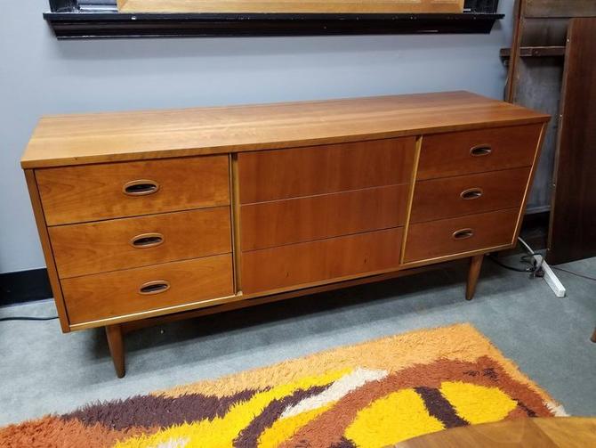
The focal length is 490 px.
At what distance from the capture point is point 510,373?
5.26 feet

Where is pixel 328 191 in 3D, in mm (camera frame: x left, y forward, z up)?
(-93, 1492, 97)

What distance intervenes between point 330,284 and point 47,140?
3.23ft

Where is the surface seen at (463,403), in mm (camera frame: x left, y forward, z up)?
(-501, 1482, -543)

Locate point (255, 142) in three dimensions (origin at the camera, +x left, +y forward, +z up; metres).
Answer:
(0.12, 1.34, 0.22)

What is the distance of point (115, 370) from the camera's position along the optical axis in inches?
62.1

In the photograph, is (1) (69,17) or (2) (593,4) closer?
(1) (69,17)

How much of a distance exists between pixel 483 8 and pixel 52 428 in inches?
85.8

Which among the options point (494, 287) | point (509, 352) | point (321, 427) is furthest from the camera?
point (494, 287)

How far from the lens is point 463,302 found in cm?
198

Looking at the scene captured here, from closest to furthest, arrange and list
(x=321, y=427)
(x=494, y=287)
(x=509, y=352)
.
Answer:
(x=321, y=427)
(x=509, y=352)
(x=494, y=287)

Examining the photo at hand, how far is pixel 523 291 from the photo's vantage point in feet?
6.74

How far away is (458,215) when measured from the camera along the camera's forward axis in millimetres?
1739

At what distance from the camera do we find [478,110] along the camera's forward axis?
1719mm

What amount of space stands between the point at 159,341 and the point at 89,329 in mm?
275

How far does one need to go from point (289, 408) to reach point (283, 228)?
53 centimetres

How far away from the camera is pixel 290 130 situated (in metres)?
1.46

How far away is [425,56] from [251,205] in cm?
109

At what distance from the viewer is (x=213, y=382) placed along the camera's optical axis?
1543 millimetres

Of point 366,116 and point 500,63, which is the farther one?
point 500,63

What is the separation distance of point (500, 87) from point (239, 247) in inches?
57.9

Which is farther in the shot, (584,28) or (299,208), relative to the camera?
(584,28)

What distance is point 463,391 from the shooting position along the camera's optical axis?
5.01ft
